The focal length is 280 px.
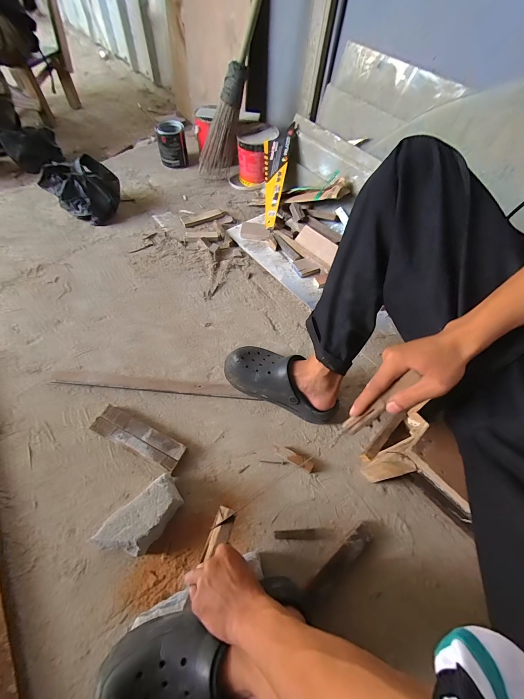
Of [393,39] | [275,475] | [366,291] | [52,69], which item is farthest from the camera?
[52,69]

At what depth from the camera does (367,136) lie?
849 mm

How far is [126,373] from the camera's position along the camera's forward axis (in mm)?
680

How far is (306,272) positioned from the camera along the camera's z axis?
2.820ft

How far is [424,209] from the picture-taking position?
415mm

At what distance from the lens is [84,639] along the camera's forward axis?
45.8cm

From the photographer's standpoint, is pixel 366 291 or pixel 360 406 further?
pixel 366 291

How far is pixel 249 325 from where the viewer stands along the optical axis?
2.557 ft

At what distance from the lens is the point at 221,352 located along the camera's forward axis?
0.735 m

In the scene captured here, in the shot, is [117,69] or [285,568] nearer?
[285,568]

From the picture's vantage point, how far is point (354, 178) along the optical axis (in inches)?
34.47

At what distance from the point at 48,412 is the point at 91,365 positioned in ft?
0.426

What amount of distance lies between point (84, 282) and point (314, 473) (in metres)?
0.800

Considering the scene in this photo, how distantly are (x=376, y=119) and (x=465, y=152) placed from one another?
275 millimetres

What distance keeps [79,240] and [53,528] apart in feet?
2.635

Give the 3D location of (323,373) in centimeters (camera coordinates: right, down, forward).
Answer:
(12.4, 4.9, 56.6)

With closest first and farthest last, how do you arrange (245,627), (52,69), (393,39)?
(245,627)
(393,39)
(52,69)

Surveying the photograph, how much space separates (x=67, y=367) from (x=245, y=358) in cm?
43.4

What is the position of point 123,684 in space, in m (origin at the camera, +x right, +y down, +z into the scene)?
(-0.159, 0.385, 0.324)

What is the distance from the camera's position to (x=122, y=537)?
472 millimetres

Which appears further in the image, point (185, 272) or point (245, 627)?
point (185, 272)

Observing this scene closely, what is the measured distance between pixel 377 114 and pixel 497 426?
0.912 metres

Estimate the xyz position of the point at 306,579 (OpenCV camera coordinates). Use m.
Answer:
(0.080, 0.411, 0.505)
